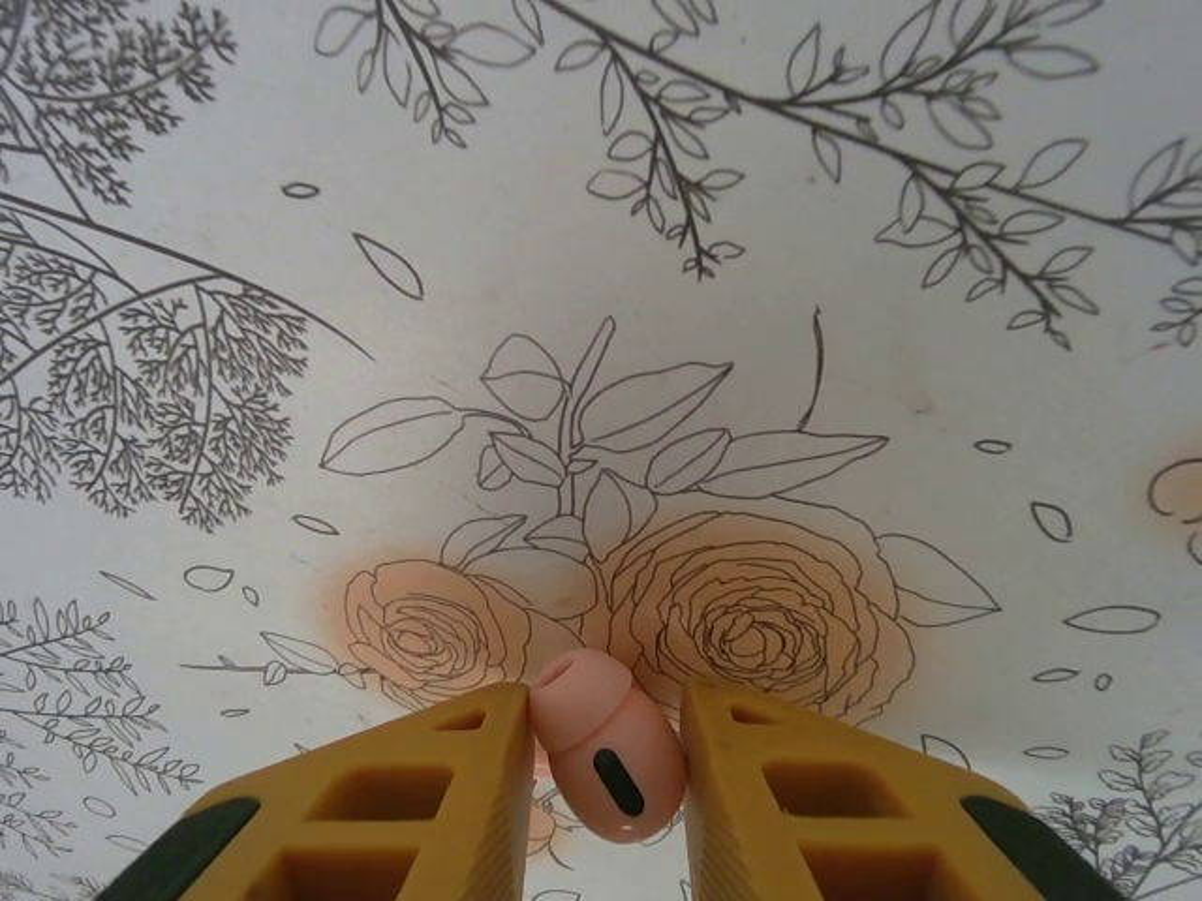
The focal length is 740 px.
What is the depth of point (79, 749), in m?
0.13
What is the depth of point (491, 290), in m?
0.07
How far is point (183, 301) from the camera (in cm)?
8.3
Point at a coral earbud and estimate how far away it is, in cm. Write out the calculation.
Location: (615, 751)
Opposite edges: (551, 662), (660, 826)
Size in the image = √((660 − 551)² + (826 − 662)²) = 197 px
Real size ≈ 2.3 cm
Distance = focal length × real size ÷ size in the image = 740 × 2.3 ÷ 197 = 8.6 cm
